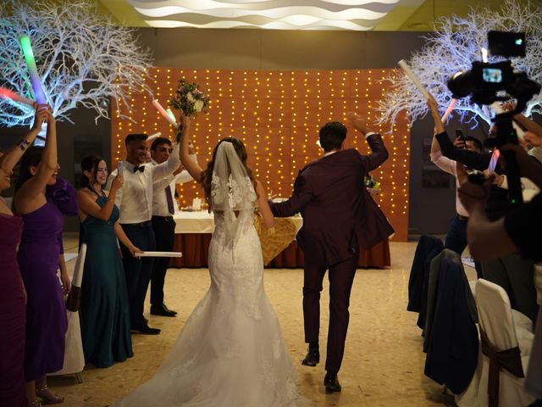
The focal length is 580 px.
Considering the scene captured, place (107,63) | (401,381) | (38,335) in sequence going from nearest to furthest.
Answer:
(38,335) < (401,381) < (107,63)

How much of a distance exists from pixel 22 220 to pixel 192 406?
1.38 meters

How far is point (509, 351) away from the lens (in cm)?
297

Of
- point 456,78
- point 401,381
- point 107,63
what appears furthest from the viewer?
point 107,63

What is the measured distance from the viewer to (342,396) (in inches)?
151

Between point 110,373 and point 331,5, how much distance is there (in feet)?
31.2

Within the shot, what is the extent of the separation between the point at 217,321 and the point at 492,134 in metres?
1.98

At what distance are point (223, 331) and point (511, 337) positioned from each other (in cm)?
166

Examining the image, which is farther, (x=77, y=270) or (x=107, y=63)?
(x=107, y=63)

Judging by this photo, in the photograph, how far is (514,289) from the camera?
4.04 meters

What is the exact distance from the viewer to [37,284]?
136 inches

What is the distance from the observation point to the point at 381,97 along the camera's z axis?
39.1 feet

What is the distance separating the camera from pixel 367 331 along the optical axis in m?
5.42

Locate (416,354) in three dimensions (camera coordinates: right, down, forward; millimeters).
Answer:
(1184, 1225, 4738)

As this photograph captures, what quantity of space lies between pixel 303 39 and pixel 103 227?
9429 millimetres

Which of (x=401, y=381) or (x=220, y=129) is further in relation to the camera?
(x=220, y=129)

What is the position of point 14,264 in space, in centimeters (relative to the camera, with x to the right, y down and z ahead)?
(-131, 31, 297)

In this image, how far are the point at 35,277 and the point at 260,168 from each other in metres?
8.77

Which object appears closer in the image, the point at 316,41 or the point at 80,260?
the point at 80,260

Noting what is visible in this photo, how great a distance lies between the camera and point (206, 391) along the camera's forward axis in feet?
11.2

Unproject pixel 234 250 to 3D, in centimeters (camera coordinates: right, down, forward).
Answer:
(-24, 30, 374)

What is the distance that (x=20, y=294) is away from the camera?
298 centimetres

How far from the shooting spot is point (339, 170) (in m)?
3.90
